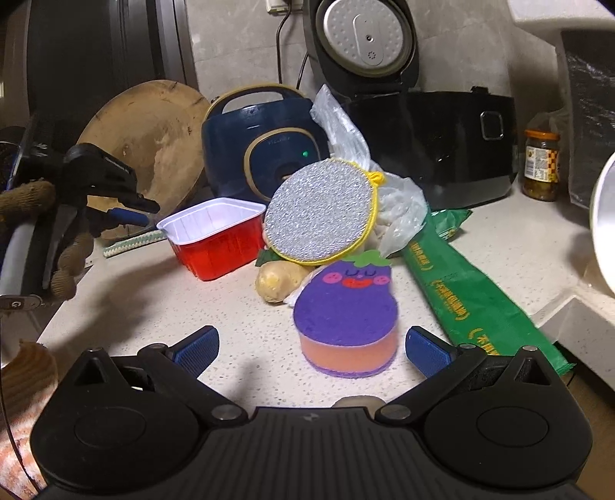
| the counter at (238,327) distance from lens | 9.4in |
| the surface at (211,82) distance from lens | 21.2in |
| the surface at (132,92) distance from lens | 18.7in |
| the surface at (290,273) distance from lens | 9.9in |
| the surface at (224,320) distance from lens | 9.8in |
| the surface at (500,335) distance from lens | 5.6in |
